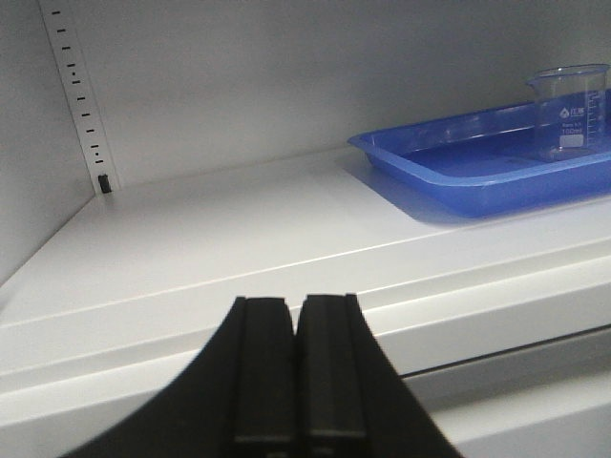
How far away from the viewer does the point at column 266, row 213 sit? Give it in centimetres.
40.4 cm
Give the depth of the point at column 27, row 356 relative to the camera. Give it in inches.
9.3 in
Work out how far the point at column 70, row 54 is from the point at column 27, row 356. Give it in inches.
16.9 in
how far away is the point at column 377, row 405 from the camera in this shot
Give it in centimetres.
7.5 cm
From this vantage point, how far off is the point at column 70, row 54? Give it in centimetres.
55.7 cm
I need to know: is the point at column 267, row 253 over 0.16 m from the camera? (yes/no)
Yes
